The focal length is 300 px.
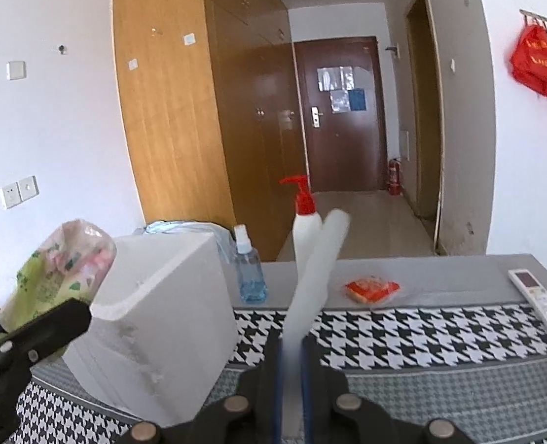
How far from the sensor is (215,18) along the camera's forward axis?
131.4 centimetres

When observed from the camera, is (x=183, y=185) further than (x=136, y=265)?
Yes

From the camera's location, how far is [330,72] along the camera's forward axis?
340.1 centimetres

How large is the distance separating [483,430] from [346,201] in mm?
3361

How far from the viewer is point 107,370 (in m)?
0.240

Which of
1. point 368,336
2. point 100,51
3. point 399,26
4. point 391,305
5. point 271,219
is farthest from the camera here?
point 399,26

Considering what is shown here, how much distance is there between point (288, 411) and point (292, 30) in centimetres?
409.2

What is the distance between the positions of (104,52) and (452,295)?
1.849 m

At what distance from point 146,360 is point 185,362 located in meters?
0.059

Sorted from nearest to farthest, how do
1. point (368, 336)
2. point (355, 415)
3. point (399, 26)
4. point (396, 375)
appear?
point (355, 415) < point (396, 375) < point (368, 336) < point (399, 26)

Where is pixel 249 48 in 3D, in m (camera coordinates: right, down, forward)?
(-0.175, -1.211, 1.839)

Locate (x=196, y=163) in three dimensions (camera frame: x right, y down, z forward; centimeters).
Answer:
(-39.7, -30.6, 150.9)

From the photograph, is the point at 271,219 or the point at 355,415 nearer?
the point at 355,415

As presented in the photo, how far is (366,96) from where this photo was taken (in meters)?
3.405

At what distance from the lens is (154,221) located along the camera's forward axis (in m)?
1.701

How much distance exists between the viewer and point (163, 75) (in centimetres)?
136.6

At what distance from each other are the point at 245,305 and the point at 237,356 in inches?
4.64

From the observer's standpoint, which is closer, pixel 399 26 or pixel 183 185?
pixel 183 185

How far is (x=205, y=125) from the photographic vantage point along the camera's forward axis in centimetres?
142.4

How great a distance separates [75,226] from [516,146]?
1.479m

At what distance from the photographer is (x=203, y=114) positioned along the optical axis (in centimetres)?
140.4

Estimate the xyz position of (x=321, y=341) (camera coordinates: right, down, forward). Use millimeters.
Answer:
(63, 155, 371)

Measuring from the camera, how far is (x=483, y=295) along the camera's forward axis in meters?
0.388
